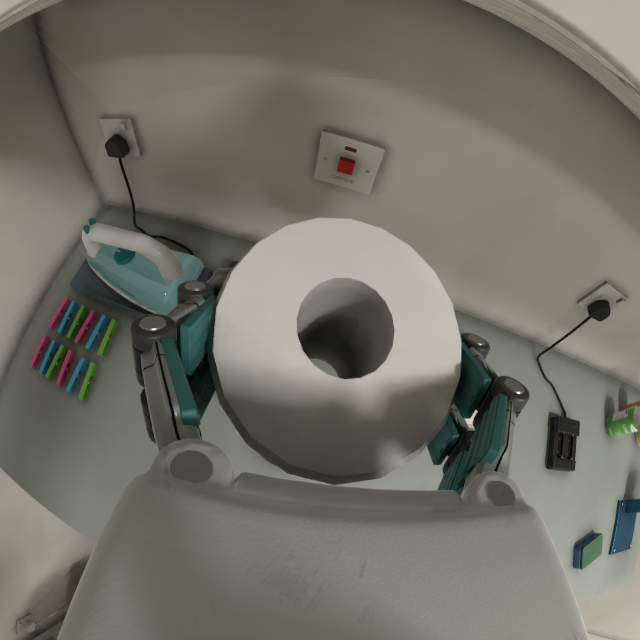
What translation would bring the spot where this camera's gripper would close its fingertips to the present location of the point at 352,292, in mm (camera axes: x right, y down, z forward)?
(8, -22, -22)

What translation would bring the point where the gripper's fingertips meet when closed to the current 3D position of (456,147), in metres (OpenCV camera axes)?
(0.166, -0.227, 0.172)

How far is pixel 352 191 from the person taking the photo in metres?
0.44

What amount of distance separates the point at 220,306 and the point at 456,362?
9.0 cm

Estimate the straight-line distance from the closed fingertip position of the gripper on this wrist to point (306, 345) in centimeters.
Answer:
3.3

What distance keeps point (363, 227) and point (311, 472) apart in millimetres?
100

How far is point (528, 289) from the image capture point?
1.610ft

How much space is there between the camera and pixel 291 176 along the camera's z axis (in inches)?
17.48

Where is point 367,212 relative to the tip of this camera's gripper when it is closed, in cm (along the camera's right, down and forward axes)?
(7.0, -18.2, 32.1)

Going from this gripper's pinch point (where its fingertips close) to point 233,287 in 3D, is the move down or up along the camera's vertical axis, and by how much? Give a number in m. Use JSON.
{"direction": "up", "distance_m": 0.023}

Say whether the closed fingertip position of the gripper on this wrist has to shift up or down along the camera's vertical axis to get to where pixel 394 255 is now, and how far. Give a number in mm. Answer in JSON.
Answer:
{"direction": "up", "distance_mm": 38}

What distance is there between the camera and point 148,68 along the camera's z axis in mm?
294

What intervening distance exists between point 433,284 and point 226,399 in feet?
0.30

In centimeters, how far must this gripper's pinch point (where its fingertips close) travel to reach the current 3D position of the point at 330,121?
33.0

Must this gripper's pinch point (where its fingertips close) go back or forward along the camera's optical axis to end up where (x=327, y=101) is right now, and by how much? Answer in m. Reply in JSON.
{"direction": "forward", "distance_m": 0.169}

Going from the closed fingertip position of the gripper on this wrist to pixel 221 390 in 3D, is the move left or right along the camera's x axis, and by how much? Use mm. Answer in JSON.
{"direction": "left", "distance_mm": 37}

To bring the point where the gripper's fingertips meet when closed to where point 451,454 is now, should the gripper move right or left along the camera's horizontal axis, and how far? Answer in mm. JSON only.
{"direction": "right", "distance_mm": 49}

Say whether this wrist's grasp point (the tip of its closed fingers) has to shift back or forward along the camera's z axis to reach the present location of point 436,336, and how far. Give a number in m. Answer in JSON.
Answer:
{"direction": "back", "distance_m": 0.036}

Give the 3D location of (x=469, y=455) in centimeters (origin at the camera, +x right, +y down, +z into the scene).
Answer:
(4.6, 4.1, 8.1)

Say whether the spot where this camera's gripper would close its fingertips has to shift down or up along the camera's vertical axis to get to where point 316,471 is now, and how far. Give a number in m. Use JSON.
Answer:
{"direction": "down", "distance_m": 0.035}
